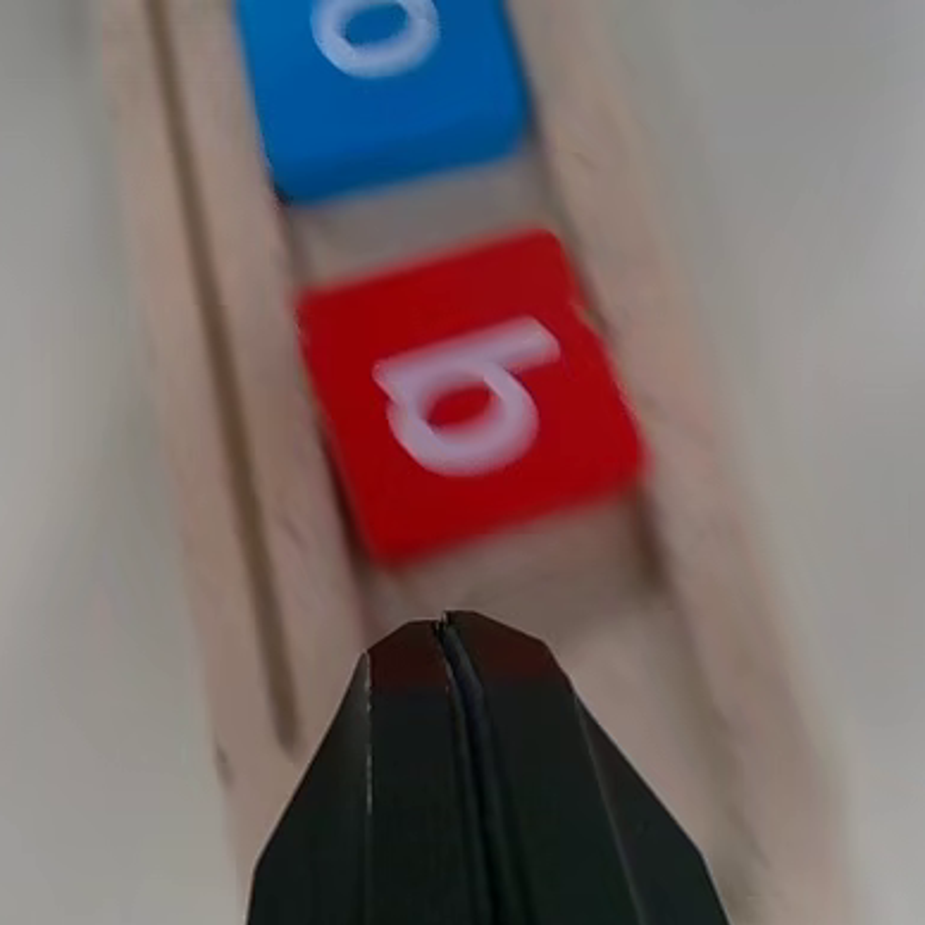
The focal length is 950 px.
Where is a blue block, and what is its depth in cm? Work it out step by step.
Position in the image: (377, 94)
Edges: (257, 105), (515, 47)
Size in pixels = sqrt((515 - 257)**2 + (105 - 47)**2) = 264 px
Real size ~ 3.3 cm
Depth = focal length * real size / size in pixels = 950 * 3.3 / 264 = 11.9 cm
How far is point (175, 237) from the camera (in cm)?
11.8
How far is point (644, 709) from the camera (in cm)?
10.6
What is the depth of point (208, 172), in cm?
11.8
